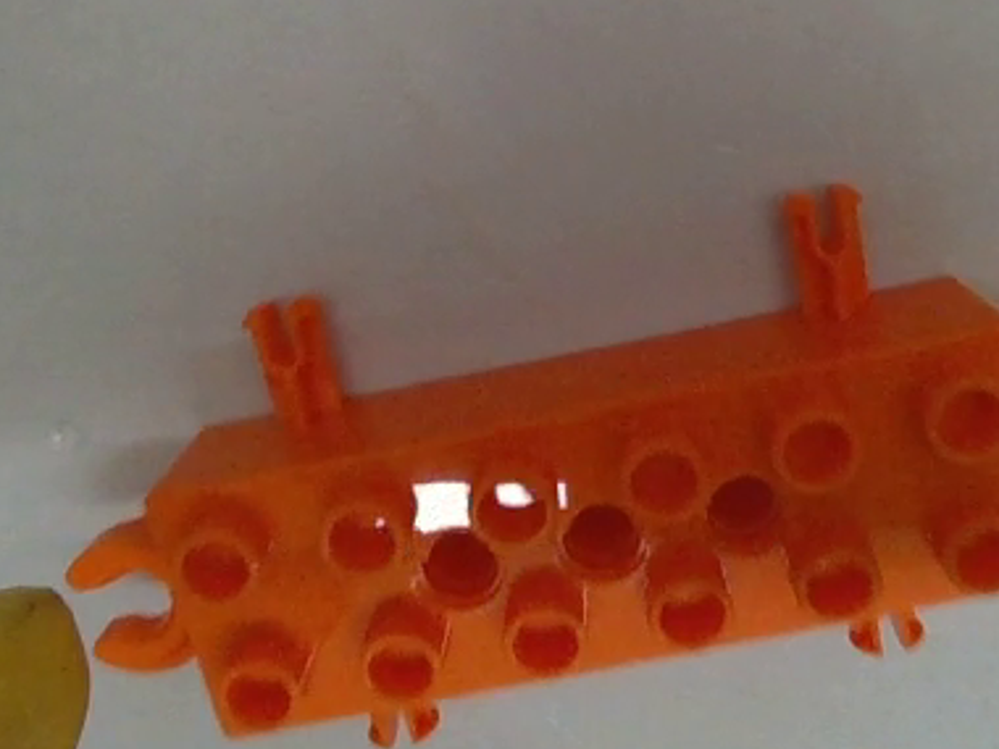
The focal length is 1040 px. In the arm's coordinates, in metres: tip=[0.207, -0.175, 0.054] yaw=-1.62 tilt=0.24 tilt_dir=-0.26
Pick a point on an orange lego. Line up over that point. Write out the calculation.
Orange lego: at (816, 466)
Spot straight below the gripper: (587, 535)
Offset right in the picture: about 0.025 m
Offset up in the picture: about 0.009 m
Picture right, in the arm's axes = (cos(yaw), sin(yaw)) = (cos(-1.62), sin(-1.62)) = (-0.049, -0.999)
Picture up, in the arm's axes = (-sin(yaw), cos(yaw)) = (0.999, -0.049)
Move = offset right * picture right + offset up * picture up = 0.025 * (-0.049, -0.999) + 0.009 * (0.999, -0.049) = (0.008, -0.025) m
Goal = tip + move = (0.207, -0.175) + (0.008, -0.025) = (0.215, -0.200) m
Length of the move = sqrt(0.008^2 + (-0.025)^2) = 0.026 m
Lined up to begin with (within 0.02 m)? 0.026 >= 0.02, so no
